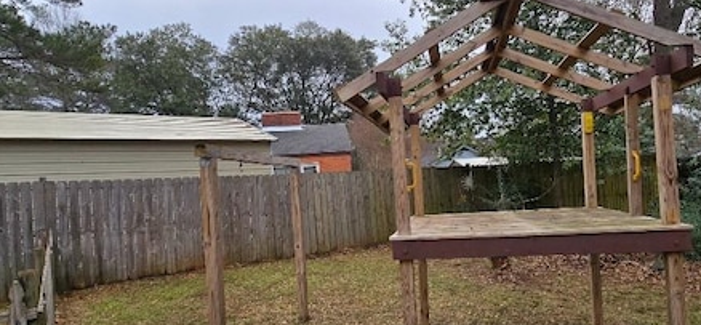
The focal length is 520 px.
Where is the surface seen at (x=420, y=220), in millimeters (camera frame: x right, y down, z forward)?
(658, 539, 4772)

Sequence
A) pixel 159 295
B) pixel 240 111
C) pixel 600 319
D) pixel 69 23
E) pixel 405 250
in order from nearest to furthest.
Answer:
pixel 405 250 → pixel 600 319 → pixel 159 295 → pixel 69 23 → pixel 240 111

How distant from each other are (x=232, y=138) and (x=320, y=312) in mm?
6786

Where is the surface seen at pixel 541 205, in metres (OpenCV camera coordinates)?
(4.01, 0.90, 10.44)

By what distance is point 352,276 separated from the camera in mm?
7449

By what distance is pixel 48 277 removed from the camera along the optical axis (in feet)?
13.9

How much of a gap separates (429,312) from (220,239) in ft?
8.96

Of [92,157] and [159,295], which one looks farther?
[92,157]

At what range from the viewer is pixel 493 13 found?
3.51m

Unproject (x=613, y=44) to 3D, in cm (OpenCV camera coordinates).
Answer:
(447, -201, 845)

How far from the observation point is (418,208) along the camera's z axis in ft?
17.6

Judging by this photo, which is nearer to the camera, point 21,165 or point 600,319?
point 600,319

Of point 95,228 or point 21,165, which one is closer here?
point 95,228

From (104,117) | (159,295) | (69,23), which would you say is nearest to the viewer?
(159,295)

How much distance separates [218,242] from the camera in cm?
343

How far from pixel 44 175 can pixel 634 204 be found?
30.0 ft

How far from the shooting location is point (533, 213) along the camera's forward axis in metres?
4.74

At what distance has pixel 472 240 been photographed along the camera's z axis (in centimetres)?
306

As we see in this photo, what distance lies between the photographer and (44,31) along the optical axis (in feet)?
46.5

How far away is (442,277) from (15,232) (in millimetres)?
5400

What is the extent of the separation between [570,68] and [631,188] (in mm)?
1081

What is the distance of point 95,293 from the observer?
710cm

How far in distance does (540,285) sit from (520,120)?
4.04m
